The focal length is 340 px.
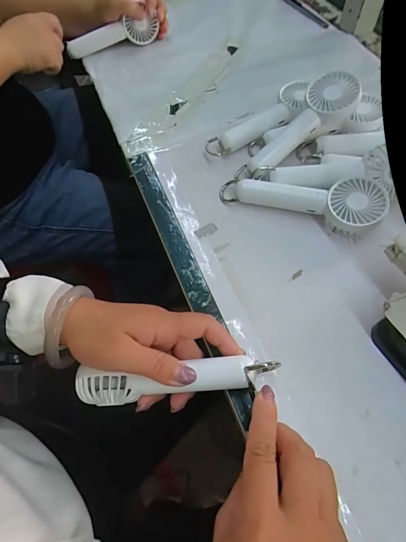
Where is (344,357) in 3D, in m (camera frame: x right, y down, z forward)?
(0.119, 0.073, 0.285)

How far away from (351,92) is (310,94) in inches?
1.69

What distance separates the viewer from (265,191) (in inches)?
13.99

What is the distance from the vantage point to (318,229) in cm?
35.2

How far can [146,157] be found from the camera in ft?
1.372

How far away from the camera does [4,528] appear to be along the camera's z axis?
0.194 meters

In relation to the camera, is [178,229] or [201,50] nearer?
[178,229]

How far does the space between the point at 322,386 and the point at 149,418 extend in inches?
8.90

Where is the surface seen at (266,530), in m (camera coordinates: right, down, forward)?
(0.033, 0.135, 0.176)

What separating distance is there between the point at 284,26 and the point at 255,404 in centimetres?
60.8

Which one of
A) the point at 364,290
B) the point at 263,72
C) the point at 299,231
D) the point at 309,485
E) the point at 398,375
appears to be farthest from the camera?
the point at 263,72

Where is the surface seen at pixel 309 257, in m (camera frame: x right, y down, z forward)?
(0.105, -0.014, 0.336)

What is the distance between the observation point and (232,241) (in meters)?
0.349

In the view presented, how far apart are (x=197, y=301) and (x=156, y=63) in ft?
1.337

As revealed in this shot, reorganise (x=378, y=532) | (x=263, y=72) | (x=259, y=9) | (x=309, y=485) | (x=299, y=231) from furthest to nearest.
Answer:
(x=259, y=9) → (x=263, y=72) → (x=299, y=231) → (x=378, y=532) → (x=309, y=485)

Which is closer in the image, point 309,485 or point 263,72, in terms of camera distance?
point 309,485

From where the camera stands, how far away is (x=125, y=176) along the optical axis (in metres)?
0.715

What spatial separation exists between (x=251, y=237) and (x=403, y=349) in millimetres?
165

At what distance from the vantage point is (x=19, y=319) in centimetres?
26.5

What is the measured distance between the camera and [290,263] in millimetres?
333

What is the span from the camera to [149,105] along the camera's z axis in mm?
473

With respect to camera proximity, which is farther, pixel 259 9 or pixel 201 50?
pixel 259 9

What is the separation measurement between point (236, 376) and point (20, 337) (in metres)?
0.172
